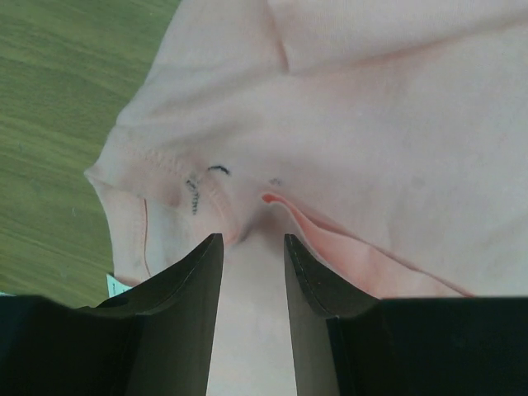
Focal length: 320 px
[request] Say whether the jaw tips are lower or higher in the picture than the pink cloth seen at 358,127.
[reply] lower
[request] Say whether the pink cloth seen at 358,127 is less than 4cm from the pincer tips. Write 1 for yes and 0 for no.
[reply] 0
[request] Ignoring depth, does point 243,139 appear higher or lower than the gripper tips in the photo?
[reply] higher
